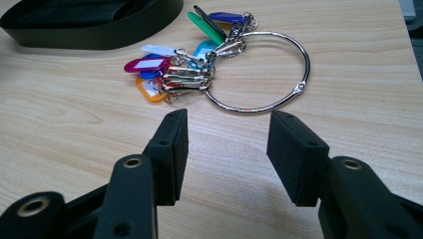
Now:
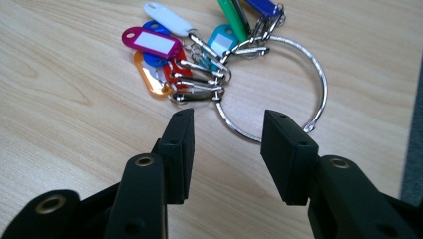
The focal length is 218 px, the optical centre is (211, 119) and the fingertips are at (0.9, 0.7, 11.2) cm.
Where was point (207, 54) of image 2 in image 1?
[190, 59]
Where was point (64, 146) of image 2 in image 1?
[78, 157]
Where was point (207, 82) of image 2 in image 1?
[193, 78]
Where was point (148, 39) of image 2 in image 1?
[143, 63]
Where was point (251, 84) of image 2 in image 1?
[236, 73]
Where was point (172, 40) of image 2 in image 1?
[162, 59]
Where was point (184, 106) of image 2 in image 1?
[177, 103]
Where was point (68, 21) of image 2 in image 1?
[89, 75]
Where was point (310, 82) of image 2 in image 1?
[293, 57]
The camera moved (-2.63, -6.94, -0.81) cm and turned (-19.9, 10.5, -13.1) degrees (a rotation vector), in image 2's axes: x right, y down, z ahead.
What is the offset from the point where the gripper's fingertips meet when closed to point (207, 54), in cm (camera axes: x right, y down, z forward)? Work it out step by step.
Same point in image 1: (190, 59)
Lens distortion: small
With the camera's turn undone = (190, 59) rotated by (19.9, -10.5, 13.1) degrees = (168, -48)
Disparity in y = -48 - 54 = -102 px
Pixels from centre = -48 - 119 = -167 px
Depth = (focal length × move down - pixels from centre × move ahead) / disparity = (218 × (-6.94) - (-167) × (-0.81)) / (-102) = (-1512.92 - 135.27) / (-102) = -1648.19 / (-102) = 16.2 cm
Right of the camera = (x - centre x) × depth / focal length = (207 - 211) × 16.2 / 218 = -0.3 cm
Down from the camera = (y - centre y) × depth / focal length = (54 - 119) × 16.2 / 218 = -4.8 cm
From the fingertips = (right, down, depth) - fingertips = (-0.3, -4.8, 16.2) - (0.9, 0.7, 11.2) = (-1.2, -5.5, 5.0) cm
Between the fingers? no
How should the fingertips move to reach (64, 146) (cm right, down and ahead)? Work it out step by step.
Same point in image 1: (78, 157)
Lens distortion: small
With the camera's turn undone = (78, 157) rotated by (19.9, -10.5, 13.1) degrees = (14, 39)
Disparity in y = 39 - 146 = -107 px
Pixels from centre = 39 - 119 = -80 px
Depth = (focal length × move down - pixels from centre × move ahead) / disparity = (218 × (-6.94) - (-80) × (-0.81)) / (-107) = (-1512.92 - 64.8) / (-107) = -1577.72 / (-107) = 14.7 cm
Right of the camera = (x - centre x) × depth / focal length = (64 - 211) × 14.7 / 218 = -9.9 cm
Down from the camera = (y - centre y) × depth / focal length = (146 - 119) × 14.7 / 218 = 1.8 cm
From the fingertips = (right, down, depth) - fingertips = (-9.9, 1.8, 14.7) - (0.9, 0.7, 11.2) = (-10.8, 1.1, 3.5) cm
Between the fingers? no
